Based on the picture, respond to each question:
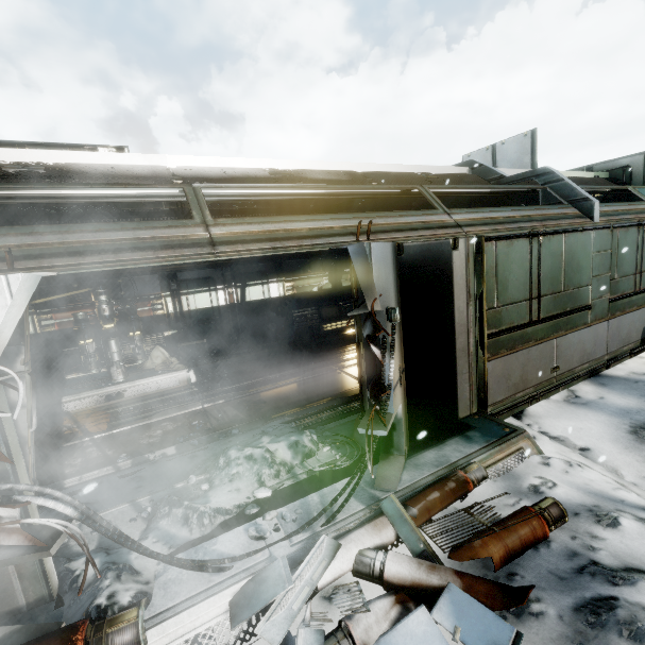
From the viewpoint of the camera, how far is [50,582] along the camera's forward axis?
2.91 metres

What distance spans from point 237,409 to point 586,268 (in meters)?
7.33

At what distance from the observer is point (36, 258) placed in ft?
9.27

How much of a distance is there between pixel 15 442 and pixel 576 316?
25.8 ft

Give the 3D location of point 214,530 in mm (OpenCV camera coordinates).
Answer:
(-1108, 2124, 3503)

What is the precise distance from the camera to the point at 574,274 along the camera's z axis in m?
5.91

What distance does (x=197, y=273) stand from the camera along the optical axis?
1091cm

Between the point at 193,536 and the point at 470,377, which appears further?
the point at 470,377

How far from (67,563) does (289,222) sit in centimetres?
401

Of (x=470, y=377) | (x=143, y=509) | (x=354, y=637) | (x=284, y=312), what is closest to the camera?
(x=354, y=637)

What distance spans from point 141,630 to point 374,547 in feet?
6.31

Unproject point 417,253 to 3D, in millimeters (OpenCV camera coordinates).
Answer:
(1224, -899, 4391)

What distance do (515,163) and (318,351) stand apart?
12184 mm

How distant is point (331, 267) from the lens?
13131 millimetres

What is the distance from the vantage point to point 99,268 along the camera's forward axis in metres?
2.86

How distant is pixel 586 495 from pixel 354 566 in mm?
2645

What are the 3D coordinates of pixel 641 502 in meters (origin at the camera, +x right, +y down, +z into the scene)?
(3.34, 1.88, 3.57)

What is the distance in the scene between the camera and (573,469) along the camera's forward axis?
411 centimetres

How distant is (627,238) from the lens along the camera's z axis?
6.65 meters

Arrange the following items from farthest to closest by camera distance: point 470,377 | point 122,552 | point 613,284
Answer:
point 613,284, point 470,377, point 122,552

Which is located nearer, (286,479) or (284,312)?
(286,479)

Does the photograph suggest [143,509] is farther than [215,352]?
No

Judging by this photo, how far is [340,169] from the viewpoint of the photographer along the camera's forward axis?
23.1ft
